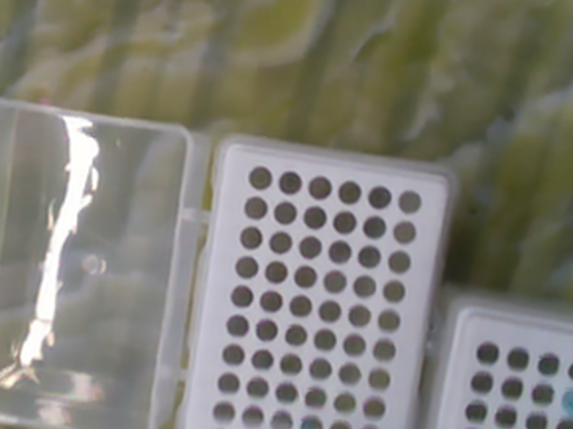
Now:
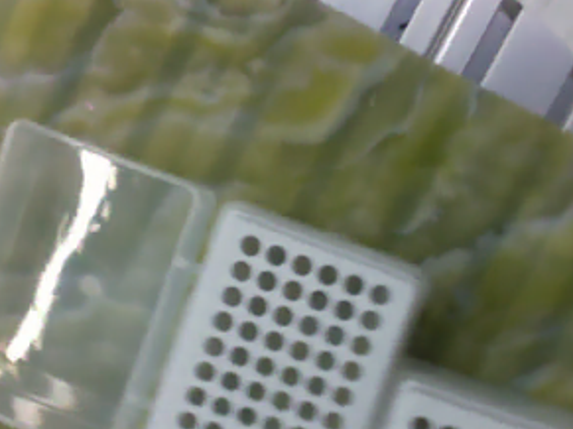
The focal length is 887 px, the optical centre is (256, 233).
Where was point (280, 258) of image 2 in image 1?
[295, 185]
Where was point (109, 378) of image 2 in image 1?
[129, 359]
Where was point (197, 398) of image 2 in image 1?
[236, 356]
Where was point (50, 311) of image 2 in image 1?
[56, 301]
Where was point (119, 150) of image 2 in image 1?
[89, 109]
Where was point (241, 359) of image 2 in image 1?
[273, 303]
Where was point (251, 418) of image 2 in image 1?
[296, 365]
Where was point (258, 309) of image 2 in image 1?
[283, 246]
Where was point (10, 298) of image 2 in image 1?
[6, 293]
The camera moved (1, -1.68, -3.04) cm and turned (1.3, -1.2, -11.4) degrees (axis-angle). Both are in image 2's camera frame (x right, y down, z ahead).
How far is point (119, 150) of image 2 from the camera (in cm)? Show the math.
Same point in image 1: (89, 109)
Lens distortion: small
Corrected for the turn = (89, 109) rotated by (-1.3, 1.2, 11.4) degrees = (134, 101)
Shift in y = 101 - 150 = -49 px
Pixels from centre = 101 - 233 = -132 px
Depth = (focal length × move down - pixels from centre × move ahead) / shift = (887 × (-1.68) - (-132) × (-3.04)) / (-49) = (-1490.16 - 401.28) / (-49) = -1891.44 / (-49) = 38.6 cm
